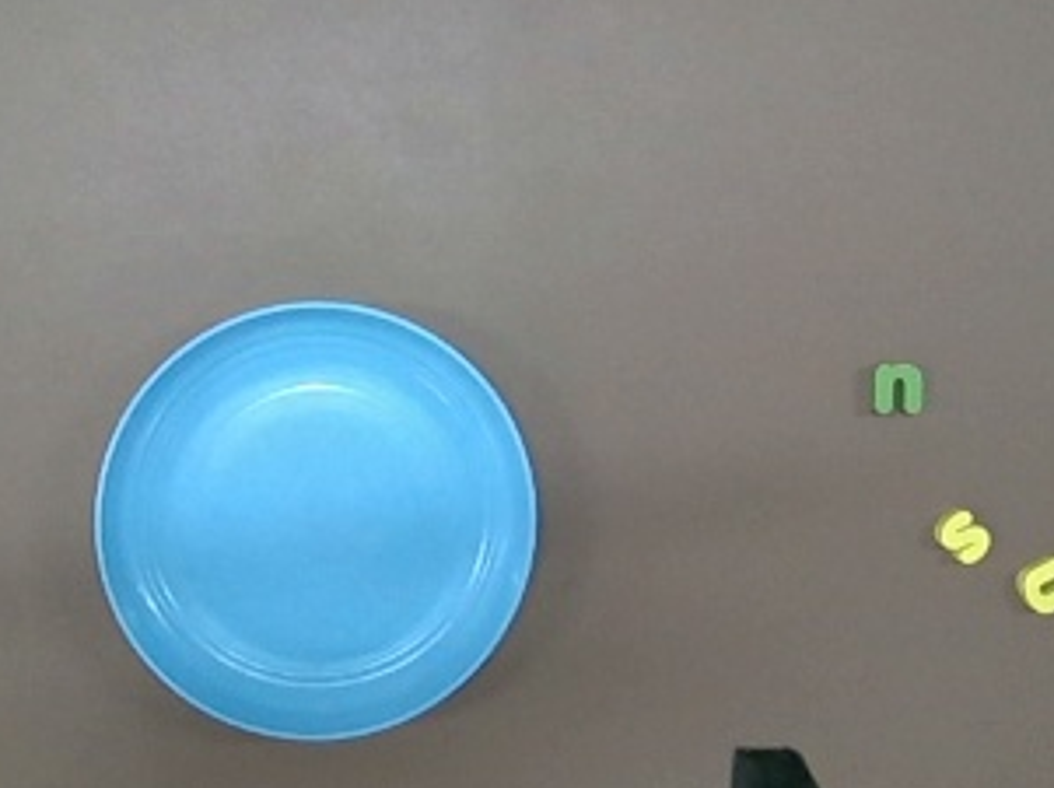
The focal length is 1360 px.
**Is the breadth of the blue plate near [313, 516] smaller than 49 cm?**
Yes.

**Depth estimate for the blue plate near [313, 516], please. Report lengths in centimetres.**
62.9 cm.

